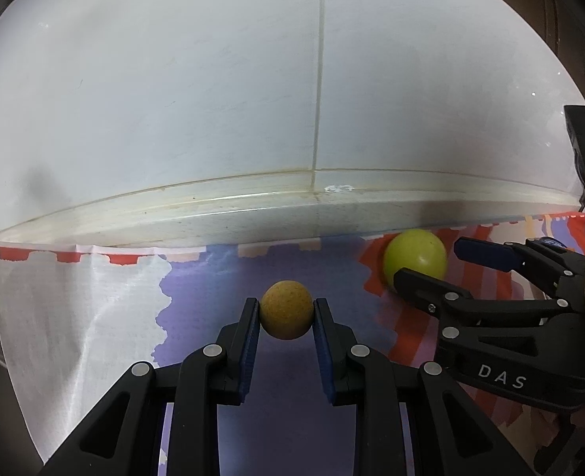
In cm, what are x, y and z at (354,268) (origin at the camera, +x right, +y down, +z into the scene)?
(4.6, 2.2, 17.6)

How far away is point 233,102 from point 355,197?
10.7 centimetres

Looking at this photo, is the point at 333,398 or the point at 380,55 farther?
the point at 380,55

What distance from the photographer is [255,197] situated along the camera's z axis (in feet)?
0.545

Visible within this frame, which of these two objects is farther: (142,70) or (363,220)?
(363,220)

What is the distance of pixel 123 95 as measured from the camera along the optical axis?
0.100m

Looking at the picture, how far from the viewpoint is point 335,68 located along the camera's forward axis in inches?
4.51

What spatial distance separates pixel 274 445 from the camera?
3.70 inches

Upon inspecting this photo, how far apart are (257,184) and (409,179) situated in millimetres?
122

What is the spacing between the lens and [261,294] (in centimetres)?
15.9

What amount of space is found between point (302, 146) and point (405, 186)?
9.3 cm

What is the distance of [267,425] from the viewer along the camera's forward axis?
10.2cm

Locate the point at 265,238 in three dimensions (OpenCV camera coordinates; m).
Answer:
(-0.020, 0.000, 0.181)

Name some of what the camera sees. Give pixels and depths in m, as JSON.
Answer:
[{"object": "orange fruit", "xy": [286, 309], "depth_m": 0.102}]

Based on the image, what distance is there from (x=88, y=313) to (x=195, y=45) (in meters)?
0.196

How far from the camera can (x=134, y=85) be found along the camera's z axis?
3.86 inches

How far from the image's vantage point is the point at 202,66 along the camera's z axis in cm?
10.2

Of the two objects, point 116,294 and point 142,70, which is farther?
point 116,294
